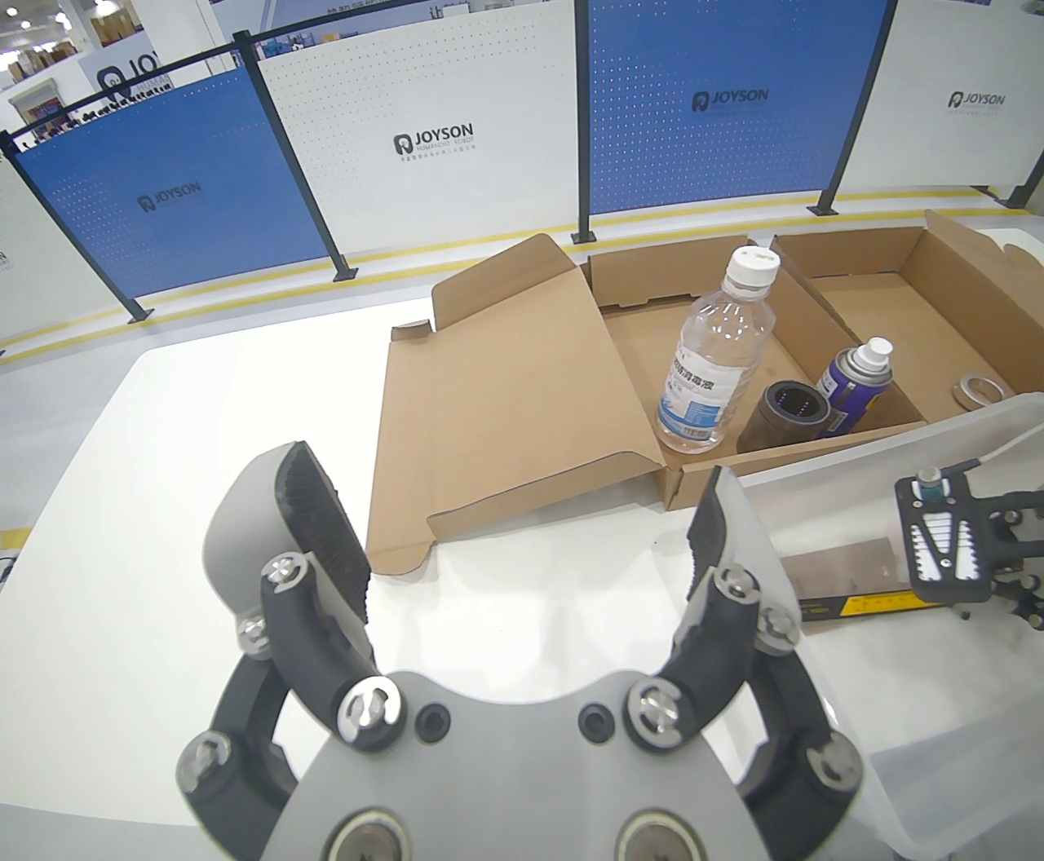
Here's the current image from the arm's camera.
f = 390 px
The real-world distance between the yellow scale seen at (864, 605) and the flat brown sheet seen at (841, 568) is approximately 0.031 m.
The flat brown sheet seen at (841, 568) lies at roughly 0.295 m from the camera.
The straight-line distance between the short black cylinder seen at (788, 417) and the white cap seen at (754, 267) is 0.127 m.
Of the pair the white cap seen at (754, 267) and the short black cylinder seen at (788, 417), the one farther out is the short black cylinder.
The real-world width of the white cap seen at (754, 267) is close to 0.031 m.
